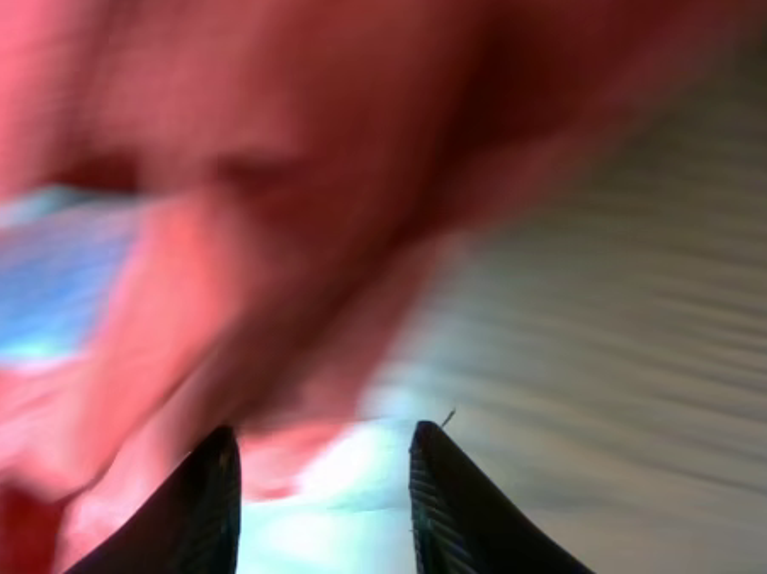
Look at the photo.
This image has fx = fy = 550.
I need to point straight at the cloth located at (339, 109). How much left/right, how much up/down?
=> right by 0.1 inches, up by 2.1 inches
Give the along-axis distance from the fingertip plane to the cloth.
=> 2.0 inches
